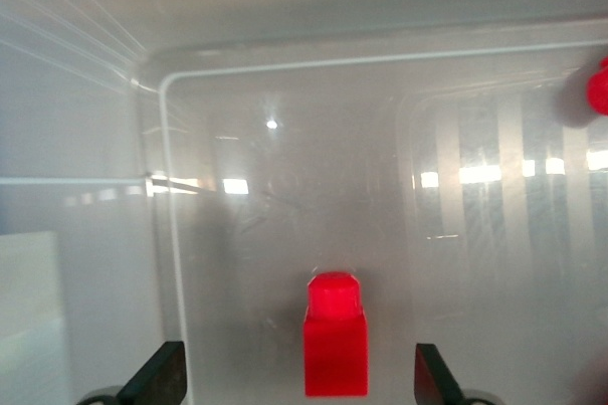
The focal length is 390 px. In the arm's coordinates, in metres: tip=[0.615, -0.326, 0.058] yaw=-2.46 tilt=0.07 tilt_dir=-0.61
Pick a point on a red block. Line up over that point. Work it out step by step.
Red block: pixel (336, 339)
Where the gripper would land: (303, 350)
Offset right in the picture: about 0.015 m
Offset up in the picture: about 0.006 m
Picture right, in the arm's axes = (cos(yaw), sin(yaw)) = (cos(-2.46), sin(-2.46)) = (-0.777, -0.630)
Picture up, in the arm's axes = (-sin(yaw), cos(yaw)) = (0.630, -0.777)
Move = offset right * picture right + offset up * picture up = 0.015 * (-0.777, -0.630) + 0.006 * (0.630, -0.777) = (-0.008, -0.014) m
Target = tip + move = (0.615, -0.326) + (-0.008, -0.014) = (0.607, -0.340) m
Length of the move = sqrt((-0.008)^2 + (-0.014)^2) = 0.016 m
Lined up before the move (within 0.02 m)? 0.016 < 0.02, so yes
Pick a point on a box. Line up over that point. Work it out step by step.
Box: pixel (252, 235)
Where the gripper would land: (303, 350)
Offset right in the picture: about -0.030 m
Offset up in the picture: about 0.053 m
Picture right, in the arm's axes = (cos(yaw), sin(yaw)) = (cos(-2.46), sin(-2.46)) = (-0.777, -0.630)
Picture up, in the arm's axes = (-sin(yaw), cos(yaw)) = (0.630, -0.777)
Move = offset right * picture right + offset up * picture up = -0.030 * (-0.777, -0.630) + 0.053 * (0.630, -0.777) = (0.057, -0.022) m
Target = tip + move = (0.615, -0.326) + (0.057, -0.022) = (0.672, -0.348) m
Length of the move = sqrt(0.057^2 + (-0.022)^2) = 0.061 m
Lined up before the move (within 0.02 m)? 0.061 >= 0.02, so no
